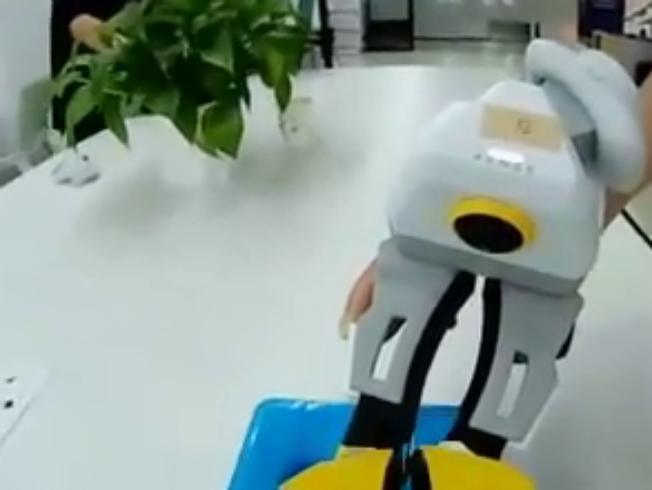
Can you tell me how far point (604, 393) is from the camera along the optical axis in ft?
0.906

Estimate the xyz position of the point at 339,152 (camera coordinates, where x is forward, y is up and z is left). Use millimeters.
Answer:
(791, 158, -21)

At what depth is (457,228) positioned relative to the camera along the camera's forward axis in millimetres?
152

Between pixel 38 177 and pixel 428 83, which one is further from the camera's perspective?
pixel 428 83

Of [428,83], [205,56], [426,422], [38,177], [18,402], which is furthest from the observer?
[428,83]

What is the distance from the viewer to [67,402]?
1.052 feet

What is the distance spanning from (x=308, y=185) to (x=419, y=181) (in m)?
0.522

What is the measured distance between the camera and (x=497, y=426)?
6.24 inches

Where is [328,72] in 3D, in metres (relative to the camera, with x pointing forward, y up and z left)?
(1.702, 0.656, 0.005)

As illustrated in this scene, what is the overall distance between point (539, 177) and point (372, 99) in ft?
3.675

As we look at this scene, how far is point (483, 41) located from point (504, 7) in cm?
49.4

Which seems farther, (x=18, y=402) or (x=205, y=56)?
(x=205, y=56)

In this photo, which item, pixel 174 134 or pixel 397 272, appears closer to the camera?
pixel 397 272

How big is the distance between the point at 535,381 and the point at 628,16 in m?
6.255

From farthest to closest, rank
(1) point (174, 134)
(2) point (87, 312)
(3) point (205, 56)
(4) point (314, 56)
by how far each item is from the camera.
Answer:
(4) point (314, 56) → (1) point (174, 134) → (3) point (205, 56) → (2) point (87, 312)

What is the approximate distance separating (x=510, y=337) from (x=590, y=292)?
0.270 metres

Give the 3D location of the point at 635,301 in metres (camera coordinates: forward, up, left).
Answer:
(0.355, -0.053, -0.278)

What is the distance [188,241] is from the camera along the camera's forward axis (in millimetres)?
547

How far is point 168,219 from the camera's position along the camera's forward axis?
610mm

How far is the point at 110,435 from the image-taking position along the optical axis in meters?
0.291

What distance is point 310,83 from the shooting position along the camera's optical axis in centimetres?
149.3

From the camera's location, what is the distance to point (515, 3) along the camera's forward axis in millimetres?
4701

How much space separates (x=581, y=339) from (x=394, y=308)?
22.9cm
